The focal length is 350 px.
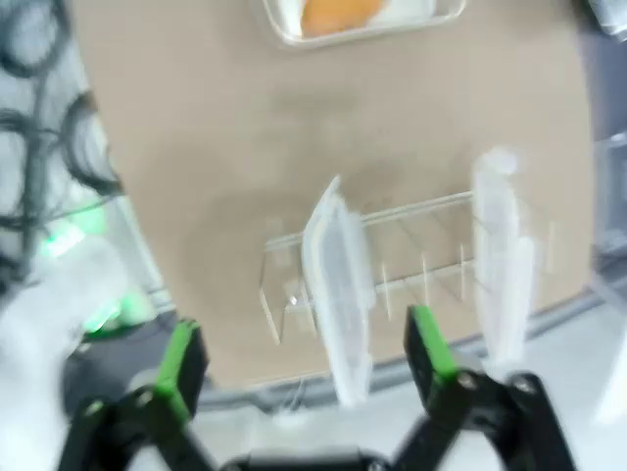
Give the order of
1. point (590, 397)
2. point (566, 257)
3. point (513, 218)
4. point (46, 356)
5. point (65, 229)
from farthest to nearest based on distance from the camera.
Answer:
point (590, 397) > point (65, 229) > point (566, 257) > point (46, 356) > point (513, 218)

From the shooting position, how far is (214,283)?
416 mm

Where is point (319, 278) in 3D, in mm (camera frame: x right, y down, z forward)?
(4, 24, 248)

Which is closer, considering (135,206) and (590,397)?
(135,206)

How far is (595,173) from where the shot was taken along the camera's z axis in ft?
1.256

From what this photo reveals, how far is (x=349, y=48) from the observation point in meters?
0.326

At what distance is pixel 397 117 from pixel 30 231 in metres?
0.634

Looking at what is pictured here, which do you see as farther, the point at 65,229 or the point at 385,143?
the point at 65,229

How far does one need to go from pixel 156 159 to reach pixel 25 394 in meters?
0.314

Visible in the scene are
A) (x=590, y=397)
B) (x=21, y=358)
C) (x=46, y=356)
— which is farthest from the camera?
(x=590, y=397)

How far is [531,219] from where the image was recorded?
0.405 metres

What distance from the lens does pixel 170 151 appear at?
0.356 meters

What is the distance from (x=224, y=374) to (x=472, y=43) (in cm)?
52.9

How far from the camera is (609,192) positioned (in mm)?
1296

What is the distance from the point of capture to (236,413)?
1631mm

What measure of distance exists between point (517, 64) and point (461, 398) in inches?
15.95

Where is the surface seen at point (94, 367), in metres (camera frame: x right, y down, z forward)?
(-1.202, 0.675, 1.604)

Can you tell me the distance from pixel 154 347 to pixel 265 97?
1.577m

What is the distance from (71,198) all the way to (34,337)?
0.910 ft

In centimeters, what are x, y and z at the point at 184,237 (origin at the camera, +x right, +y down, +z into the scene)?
(-15.0, -0.7, 39.3)

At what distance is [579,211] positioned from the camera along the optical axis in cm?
40.3

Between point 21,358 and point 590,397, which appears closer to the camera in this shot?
point 21,358

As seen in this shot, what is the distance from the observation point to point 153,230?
388 millimetres
